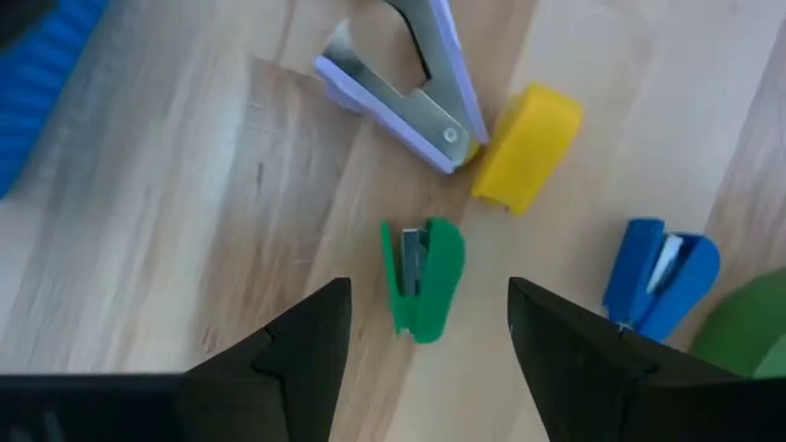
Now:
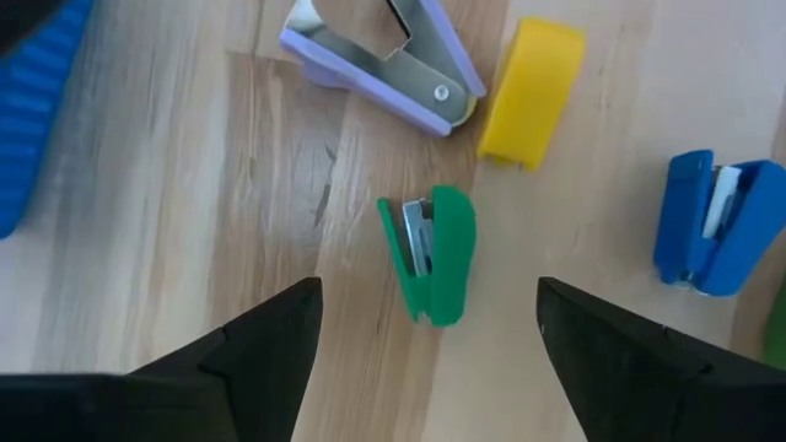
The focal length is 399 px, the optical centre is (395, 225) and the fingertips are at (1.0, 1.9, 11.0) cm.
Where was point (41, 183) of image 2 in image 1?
[36, 155]
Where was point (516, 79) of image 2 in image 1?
[519, 138]
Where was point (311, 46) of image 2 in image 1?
[340, 74]
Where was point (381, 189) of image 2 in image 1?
[380, 210]
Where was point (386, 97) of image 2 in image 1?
[400, 131]
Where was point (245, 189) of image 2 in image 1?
[250, 191]
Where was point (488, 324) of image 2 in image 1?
[459, 343]
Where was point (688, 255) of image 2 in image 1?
[632, 304]
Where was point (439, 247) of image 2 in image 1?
[430, 274]
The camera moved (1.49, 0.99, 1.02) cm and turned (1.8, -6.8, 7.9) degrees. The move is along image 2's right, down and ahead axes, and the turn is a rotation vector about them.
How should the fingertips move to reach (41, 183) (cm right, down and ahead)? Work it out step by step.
Same point in image 1: (36, 155)
Lens distortion: small
With the camera's turn undone = (36, 155) rotated by (-1.8, 6.8, -7.9) degrees = (110, 216)
Shift in x = 110 − 41 = 69 px
Pixels from centre = 110 − 395 = -285 px
Depth = (focal length × move right − pixels from centre × move ahead) ÷ shift = (399 × 1.49 − (-285) × 1.02) ÷ 69 = (594.51 − (-290.7)) ÷ 69 = 885.21 ÷ 69 = 12.8 cm
Right of the camera ≈ -11.5 cm
Down from the camera ≈ -1.4 cm
From the fingertips = (right, down, depth) − fingertips = (-11.5, -1.4, 12.8) − (1.0, 1.9, 11.0) = (-12.5, -3.3, 1.8) cm
Between the fingers? no
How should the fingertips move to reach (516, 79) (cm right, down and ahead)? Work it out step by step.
Same point in image 1: (519, 138)
Lens distortion: small
With the camera's turn undone = (519, 138) rotated by (-1.8, 6.8, -7.9) degrees = (559, 127)
Shift in y = 127 − 79 = 48 px
Pixels from centre = 127 − 225 = -98 px
Depth = (focal length × move down − pixels from centre × move ahead) ÷ shift = (399 × 0.99 − (-98) × 1.02) ÷ 48 = (395.01 − (-99.96)) ÷ 48 = 494.97 ÷ 48 = 10.3 cm
Right of the camera = (x − centre x) × depth ÷ focal length = (516 − 395) × 10.3 ÷ 399 = 3.1 cm
Down from the camera = (y − centre y) × depth ÷ focal length = (79 − 225) × 10.3 ÷ 399 = -3.8 cm
From the fingertips = (right, down, depth) − fingertips = (3.1, -3.8, 10.3) − (1.0, 1.9, 11.0) = (2.1, -5.7, -0.7) cm
Between the fingers? no
